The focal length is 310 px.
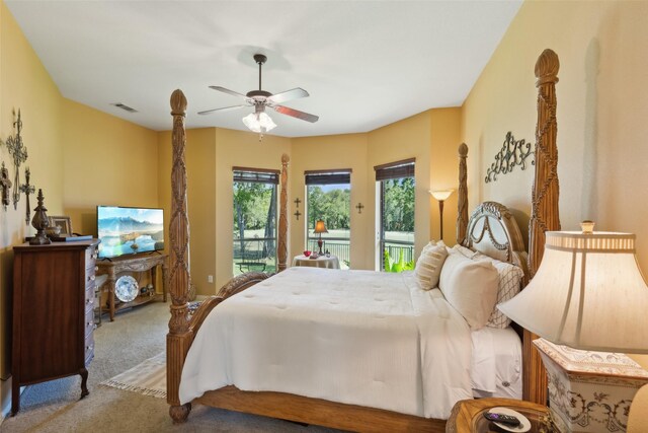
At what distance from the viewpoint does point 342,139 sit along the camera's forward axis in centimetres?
529

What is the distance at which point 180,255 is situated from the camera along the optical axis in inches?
80.4

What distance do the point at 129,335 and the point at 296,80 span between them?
3436 millimetres

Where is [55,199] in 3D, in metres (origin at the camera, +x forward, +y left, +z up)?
(3.52, 3.08, 0.20)

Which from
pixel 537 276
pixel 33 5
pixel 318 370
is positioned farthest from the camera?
pixel 33 5

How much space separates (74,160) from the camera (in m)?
3.96

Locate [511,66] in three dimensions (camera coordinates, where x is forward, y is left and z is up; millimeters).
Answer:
(2350, -1439, 1148)

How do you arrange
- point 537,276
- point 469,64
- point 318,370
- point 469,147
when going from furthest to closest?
point 469,147 > point 469,64 > point 318,370 > point 537,276

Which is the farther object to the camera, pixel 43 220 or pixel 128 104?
pixel 128 104

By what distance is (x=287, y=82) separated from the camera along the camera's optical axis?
10.8 ft

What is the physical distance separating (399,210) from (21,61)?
442 centimetres

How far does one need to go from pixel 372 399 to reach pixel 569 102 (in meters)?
1.88

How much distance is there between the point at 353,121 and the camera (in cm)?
458

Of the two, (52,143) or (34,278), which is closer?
(34,278)

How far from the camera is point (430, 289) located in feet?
7.92

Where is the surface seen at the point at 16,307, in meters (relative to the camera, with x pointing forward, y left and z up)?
(2.15, 2.16, -0.64)

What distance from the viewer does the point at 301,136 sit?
17.8ft

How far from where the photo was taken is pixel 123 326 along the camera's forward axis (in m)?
3.82

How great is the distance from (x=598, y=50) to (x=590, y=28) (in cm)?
15

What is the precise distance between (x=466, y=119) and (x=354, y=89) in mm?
1412

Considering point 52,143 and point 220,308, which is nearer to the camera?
point 220,308

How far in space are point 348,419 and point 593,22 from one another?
7.70 ft

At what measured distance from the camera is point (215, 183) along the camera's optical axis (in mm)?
4918
